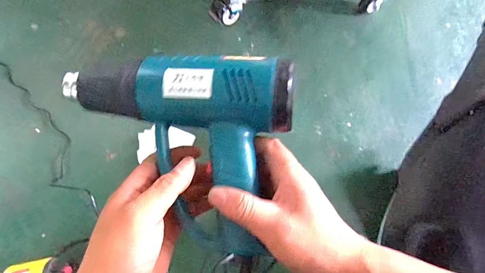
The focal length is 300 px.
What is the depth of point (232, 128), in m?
0.234
